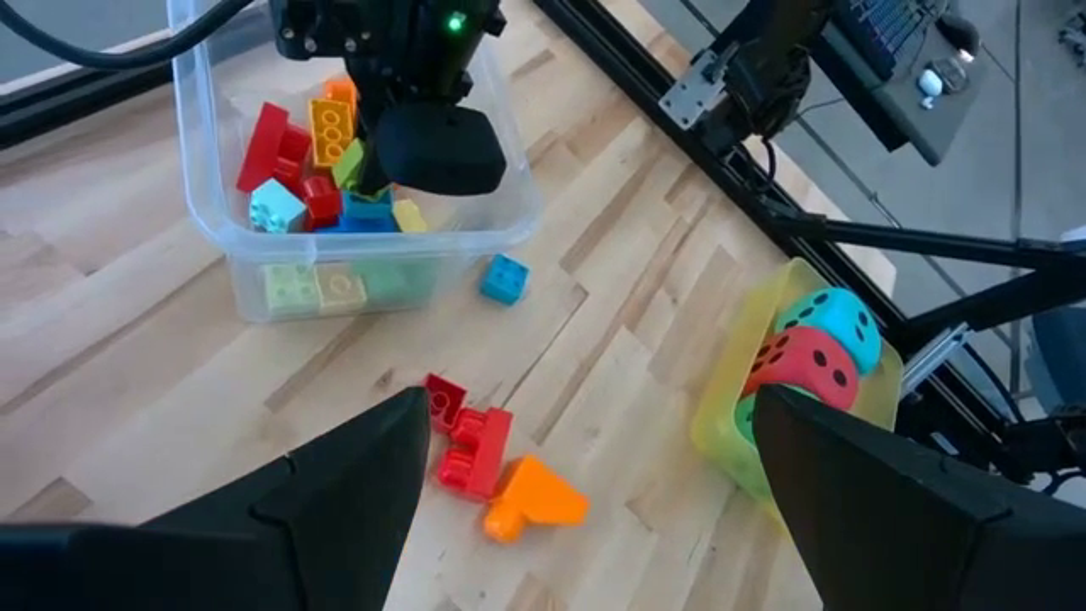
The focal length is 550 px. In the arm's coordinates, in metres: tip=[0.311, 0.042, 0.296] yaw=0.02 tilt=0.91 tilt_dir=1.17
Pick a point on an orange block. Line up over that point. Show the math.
Orange block: at (537, 499)
Going straight down, the gripper lands at: (345, 525)
Offset right in the picture ≈ 0.125 m
Offset up in the picture ≈ 0.021 m
Picture right, in the arm's axes = (cos(yaw), sin(yaw)) = (cos(0.02), sin(0.02)) = (1.000, 0.020)
Picture up, in the arm's axes = (-sin(yaw), cos(yaw)) = (-0.020, 1.000)
Move = offset right * picture right + offset up * picture up = 0.125 * (1.000, 0.020) + 0.021 * (-0.020, 1.000) = (0.125, 0.024) m
Goal = tip + move = (0.311, 0.042) + (0.125, 0.024) = (0.436, 0.066) m
Distance to move = sqrt(0.125^2 + 0.024^2) = 0.127 m
Already lined up (within 0.02 m)? 0.127 >= 0.02, so no
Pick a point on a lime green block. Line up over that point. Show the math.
Lime green block: at (292, 296)
Going straight down, the gripper lands at: (345, 525)
Offset right in the picture ≈ -0.061 m
Offset up in the picture ≈ 0.146 m
Picture right, in the arm's axes = (cos(yaw), sin(yaw)) = (cos(0.02), sin(0.02)) = (1.000, 0.020)
Picture up, in the arm's axes = (-sin(yaw), cos(yaw)) = (-0.020, 1.000)
Move = offset right * picture right + offset up * picture up = -0.061 * (1.000, 0.020) + 0.146 * (-0.020, 1.000) = (-0.064, 0.145) m
Goal = tip + move = (0.311, 0.042) + (-0.064, 0.145) = (0.247, 0.187) m
Distance to move = sqrt((-0.064)^2 + 0.145^2) = 0.158 m
Already lined up (within 0.02 m)? 0.158 >= 0.02, so no
